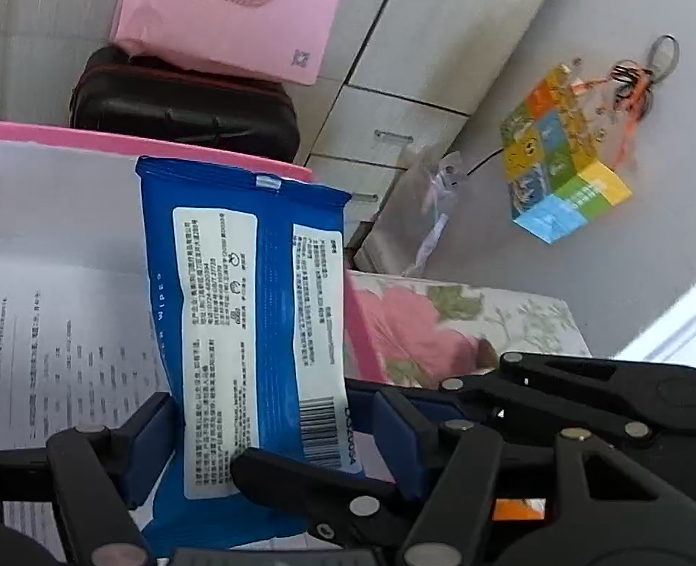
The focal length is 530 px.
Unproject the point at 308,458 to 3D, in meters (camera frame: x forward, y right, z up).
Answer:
(0.156, -0.011, -0.053)

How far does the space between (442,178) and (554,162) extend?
393mm

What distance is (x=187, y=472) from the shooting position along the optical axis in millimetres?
133

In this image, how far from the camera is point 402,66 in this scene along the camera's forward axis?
103.3cm

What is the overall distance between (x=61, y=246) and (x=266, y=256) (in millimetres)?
195

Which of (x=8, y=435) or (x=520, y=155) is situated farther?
(x=520, y=155)

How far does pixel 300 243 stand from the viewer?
17.3 cm

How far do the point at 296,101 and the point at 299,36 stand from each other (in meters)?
0.28

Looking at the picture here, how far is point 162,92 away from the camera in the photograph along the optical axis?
71.6 centimetres

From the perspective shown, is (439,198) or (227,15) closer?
(227,15)

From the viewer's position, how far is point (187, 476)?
0.435 ft

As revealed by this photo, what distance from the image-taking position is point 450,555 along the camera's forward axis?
0.06 meters

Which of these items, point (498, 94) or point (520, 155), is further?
point (498, 94)

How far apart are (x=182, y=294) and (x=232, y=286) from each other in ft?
0.05

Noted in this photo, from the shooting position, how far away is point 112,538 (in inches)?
2.44

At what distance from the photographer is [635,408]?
0.478 feet

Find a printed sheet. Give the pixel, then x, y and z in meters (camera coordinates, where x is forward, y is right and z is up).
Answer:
(37, 351), at (0.265, -0.174, -0.040)

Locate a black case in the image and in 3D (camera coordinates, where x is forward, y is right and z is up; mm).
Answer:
(180, 102), at (723, -239, 266)

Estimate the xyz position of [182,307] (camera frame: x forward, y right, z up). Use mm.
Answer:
(145, -46, -7)
